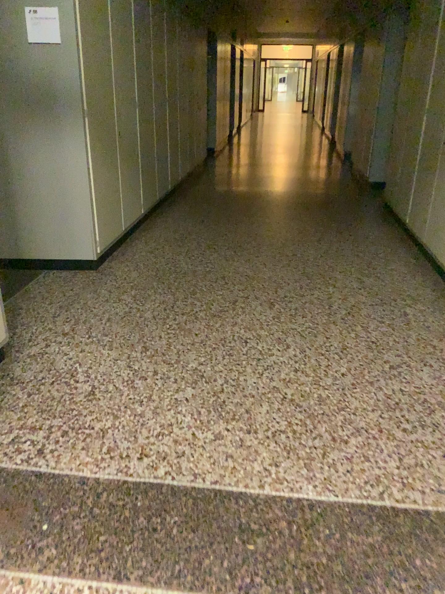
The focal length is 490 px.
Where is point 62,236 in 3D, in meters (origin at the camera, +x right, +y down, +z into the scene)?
(-1.20, -0.41, 3.72)

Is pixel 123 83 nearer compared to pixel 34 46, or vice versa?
pixel 34 46

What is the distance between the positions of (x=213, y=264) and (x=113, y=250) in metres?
0.92

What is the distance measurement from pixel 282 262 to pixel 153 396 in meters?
2.07

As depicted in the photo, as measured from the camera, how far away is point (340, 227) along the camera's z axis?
5.00 meters

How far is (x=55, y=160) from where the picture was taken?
11.5 ft

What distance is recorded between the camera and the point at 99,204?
378 centimetres

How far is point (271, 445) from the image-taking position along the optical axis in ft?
6.64

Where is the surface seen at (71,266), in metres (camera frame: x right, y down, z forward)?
(-1.16, -0.18, 3.82)

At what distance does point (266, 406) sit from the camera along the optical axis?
2275mm

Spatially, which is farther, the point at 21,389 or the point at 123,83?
the point at 123,83

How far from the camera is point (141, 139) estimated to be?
4.73 metres

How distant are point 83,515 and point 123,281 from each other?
2.17 m

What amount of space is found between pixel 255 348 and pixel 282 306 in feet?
1.96

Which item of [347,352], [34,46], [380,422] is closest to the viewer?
[380,422]

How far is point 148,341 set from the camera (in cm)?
281

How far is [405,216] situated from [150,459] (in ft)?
12.1

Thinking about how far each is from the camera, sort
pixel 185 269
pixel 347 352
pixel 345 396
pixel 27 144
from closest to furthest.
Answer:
1. pixel 345 396
2. pixel 347 352
3. pixel 27 144
4. pixel 185 269

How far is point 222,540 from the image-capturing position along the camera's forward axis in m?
1.60

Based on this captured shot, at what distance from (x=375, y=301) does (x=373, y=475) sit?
1670 mm

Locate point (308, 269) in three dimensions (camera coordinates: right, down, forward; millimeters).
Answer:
(691, -170, 3926)

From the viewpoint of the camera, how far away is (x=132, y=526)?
64.7 inches

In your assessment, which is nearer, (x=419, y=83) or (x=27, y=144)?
(x=27, y=144)
